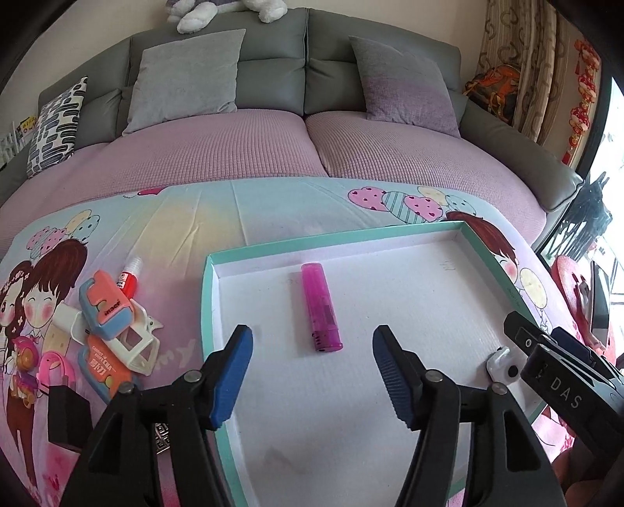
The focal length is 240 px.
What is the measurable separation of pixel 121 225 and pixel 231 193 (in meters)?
0.163

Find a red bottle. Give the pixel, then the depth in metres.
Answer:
(128, 277), 0.182 metres

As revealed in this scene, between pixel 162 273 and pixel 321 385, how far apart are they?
0.592ft

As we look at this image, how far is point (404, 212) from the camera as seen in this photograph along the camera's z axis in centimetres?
29.5

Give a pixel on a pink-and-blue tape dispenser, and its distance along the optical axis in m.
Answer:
[105,304], 0.133 m

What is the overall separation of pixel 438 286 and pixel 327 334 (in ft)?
0.428

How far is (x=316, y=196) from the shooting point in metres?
0.304

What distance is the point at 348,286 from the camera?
21.1cm

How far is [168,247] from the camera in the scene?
0.743ft

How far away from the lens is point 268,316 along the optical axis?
0.187 meters

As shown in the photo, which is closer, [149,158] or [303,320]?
[303,320]

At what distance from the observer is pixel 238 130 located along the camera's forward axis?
486mm

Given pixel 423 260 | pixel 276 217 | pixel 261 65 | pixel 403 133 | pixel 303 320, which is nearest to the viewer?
pixel 303 320

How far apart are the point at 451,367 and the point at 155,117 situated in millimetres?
895

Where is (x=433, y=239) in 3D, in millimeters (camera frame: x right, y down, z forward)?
(143, -34, 255)

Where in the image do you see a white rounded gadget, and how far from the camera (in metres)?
[501,362], 0.155 metres

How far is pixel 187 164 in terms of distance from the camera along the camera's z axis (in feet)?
1.202

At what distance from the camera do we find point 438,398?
6.0 cm

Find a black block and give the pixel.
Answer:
(67, 418)

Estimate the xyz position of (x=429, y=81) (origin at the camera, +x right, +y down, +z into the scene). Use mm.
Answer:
(442, -694, 603)

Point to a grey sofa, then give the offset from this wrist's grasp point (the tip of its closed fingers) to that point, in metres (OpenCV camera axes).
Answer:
(272, 78), offset (-0.136, -0.715, 0.519)

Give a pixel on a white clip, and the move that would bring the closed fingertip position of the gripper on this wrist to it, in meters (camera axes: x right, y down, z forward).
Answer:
(132, 344), offset (-0.136, 0.023, 0.008)

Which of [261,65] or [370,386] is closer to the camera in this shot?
[370,386]
